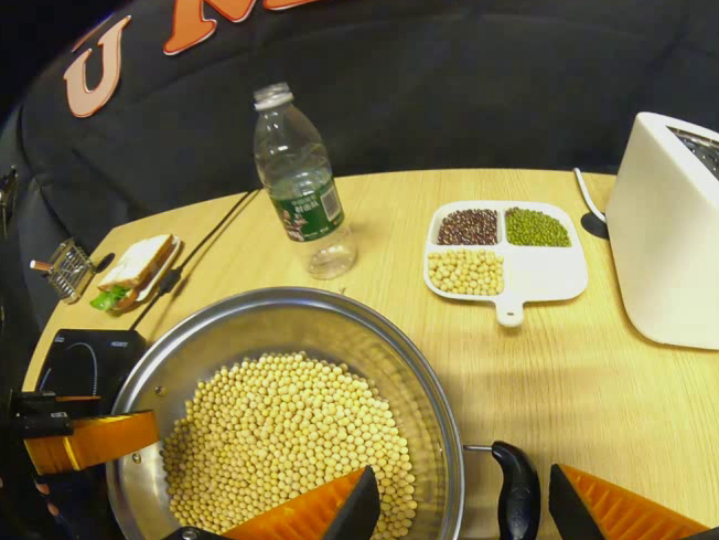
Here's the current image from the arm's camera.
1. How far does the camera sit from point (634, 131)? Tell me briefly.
About 24.7 centimeters from the camera.
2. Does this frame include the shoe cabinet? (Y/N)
N
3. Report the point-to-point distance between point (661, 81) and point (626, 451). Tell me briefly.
About 59.6 centimeters.
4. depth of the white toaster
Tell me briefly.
It's roughly 14.2 centimeters from the lens.
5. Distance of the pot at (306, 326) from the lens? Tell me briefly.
25.9 centimeters or so.
